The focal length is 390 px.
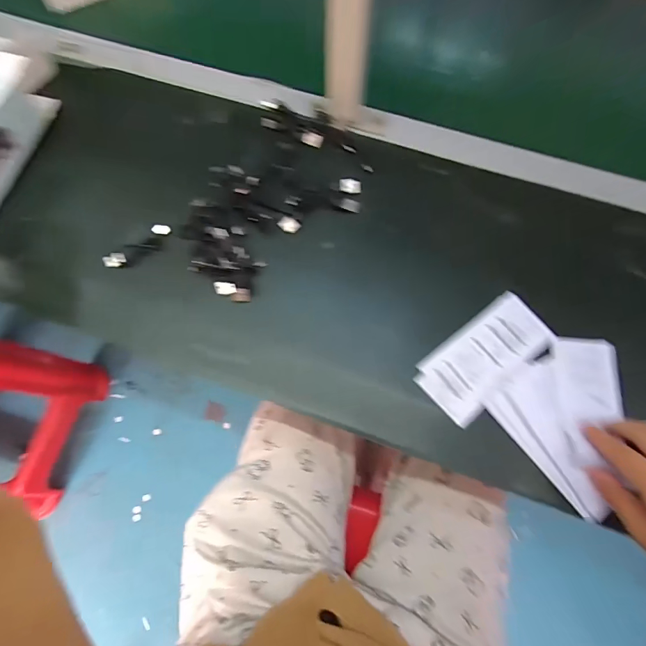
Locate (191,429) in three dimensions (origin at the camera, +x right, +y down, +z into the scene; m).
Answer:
(-0.363, 0.292, 1.074)

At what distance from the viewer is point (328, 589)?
396 millimetres

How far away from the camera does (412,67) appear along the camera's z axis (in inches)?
56.94

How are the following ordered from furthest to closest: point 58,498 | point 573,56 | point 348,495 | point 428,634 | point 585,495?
1. point 573,56
2. point 58,498
3. point 348,495
4. point 428,634
5. point 585,495

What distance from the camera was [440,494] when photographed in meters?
0.460

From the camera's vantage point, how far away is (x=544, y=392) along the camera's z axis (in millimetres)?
345

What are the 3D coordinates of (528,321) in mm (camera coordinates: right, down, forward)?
(192, -1, 364)

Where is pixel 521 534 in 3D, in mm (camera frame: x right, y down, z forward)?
(572, 610, 1128)

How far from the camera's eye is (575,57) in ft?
3.587

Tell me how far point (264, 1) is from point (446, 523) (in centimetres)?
76.9

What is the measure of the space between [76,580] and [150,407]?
431mm

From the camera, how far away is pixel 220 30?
1.989ft

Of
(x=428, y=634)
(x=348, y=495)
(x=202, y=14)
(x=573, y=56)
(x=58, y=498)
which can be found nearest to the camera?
(x=428, y=634)

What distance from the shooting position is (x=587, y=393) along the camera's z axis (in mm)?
346

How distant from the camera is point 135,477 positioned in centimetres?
104.4

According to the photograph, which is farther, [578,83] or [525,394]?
[578,83]

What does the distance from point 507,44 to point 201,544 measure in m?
1.556

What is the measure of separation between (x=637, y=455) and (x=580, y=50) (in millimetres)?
1245

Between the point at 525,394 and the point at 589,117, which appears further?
the point at 589,117

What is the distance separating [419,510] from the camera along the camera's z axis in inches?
18.44

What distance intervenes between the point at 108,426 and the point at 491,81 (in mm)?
1593

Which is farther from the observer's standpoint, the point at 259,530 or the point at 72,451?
the point at 72,451

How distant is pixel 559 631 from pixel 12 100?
1.572 m
